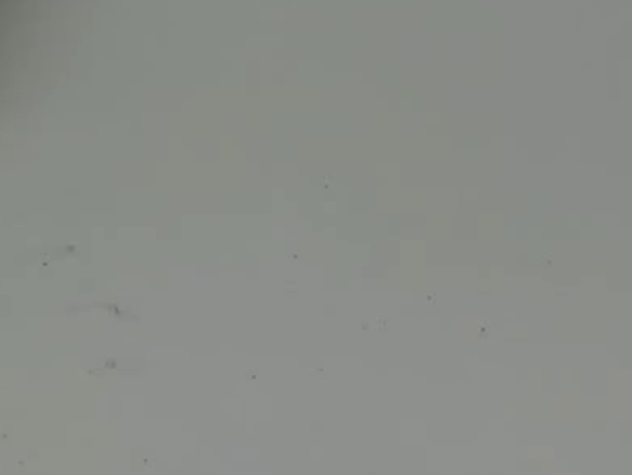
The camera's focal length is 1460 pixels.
How far away from the viewer does the spot at (205, 390) sit in cm? Format: JSON

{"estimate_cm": 36.9}

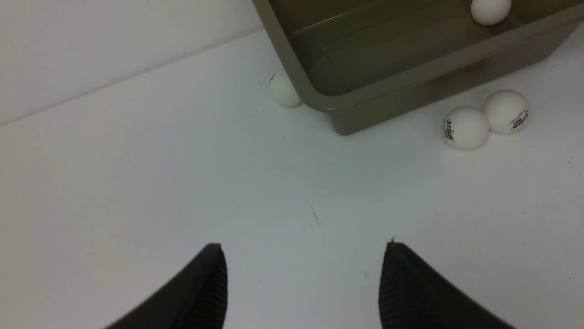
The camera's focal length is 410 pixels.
How far away from the viewer does the spot at (235, 170) sit in cm? Format: JSON

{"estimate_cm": 42.1}

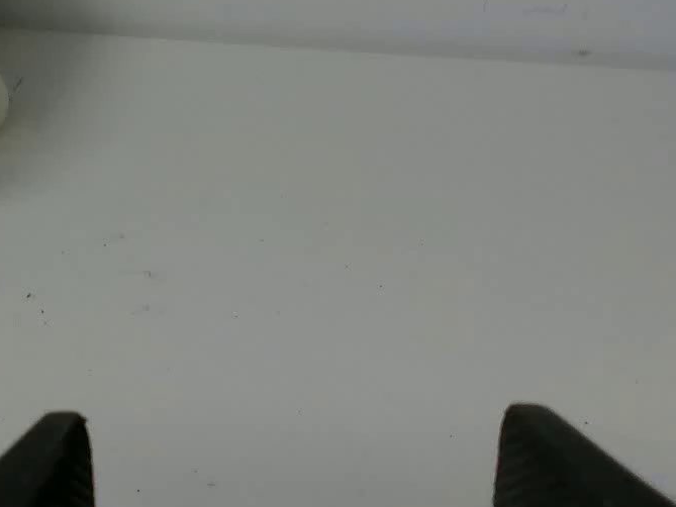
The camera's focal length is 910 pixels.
How far away from the viewer does the spot at (149, 484) sit in cm? Format: JSON

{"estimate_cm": 30.1}

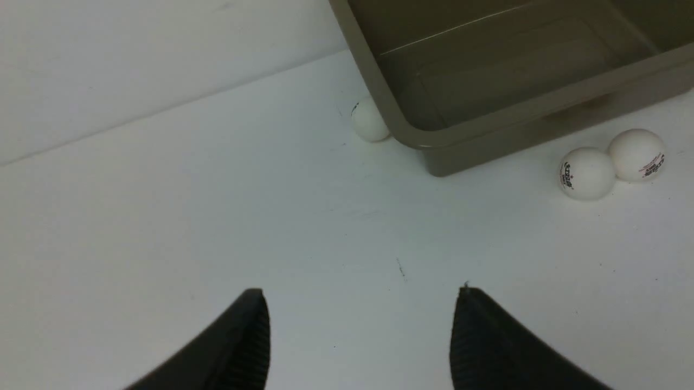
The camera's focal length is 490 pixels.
How far away from the viewer does the spot at (612, 19) sit in cm? Format: JSON

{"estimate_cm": 49.1}

